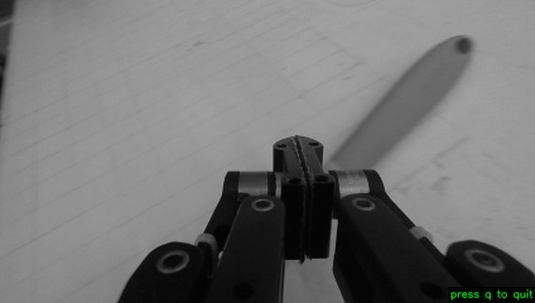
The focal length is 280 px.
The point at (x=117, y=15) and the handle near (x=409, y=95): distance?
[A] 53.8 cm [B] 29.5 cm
[B]
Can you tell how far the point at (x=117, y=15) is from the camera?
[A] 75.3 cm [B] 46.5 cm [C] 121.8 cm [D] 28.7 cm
[D]
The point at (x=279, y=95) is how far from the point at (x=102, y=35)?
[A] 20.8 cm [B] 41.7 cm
[A]
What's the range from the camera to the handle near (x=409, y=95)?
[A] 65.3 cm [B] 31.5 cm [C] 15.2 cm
[C]
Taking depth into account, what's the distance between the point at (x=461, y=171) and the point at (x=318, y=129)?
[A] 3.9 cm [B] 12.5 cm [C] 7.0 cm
[C]
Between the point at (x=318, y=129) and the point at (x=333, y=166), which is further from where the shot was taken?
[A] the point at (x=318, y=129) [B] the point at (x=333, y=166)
[A]
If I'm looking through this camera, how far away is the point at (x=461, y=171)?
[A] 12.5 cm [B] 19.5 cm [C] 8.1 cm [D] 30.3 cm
[A]
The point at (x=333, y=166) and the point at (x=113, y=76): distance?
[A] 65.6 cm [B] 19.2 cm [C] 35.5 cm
[B]
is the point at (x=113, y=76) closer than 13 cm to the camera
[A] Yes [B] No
[B]
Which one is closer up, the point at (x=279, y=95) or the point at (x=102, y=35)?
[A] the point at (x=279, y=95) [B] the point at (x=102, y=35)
[A]
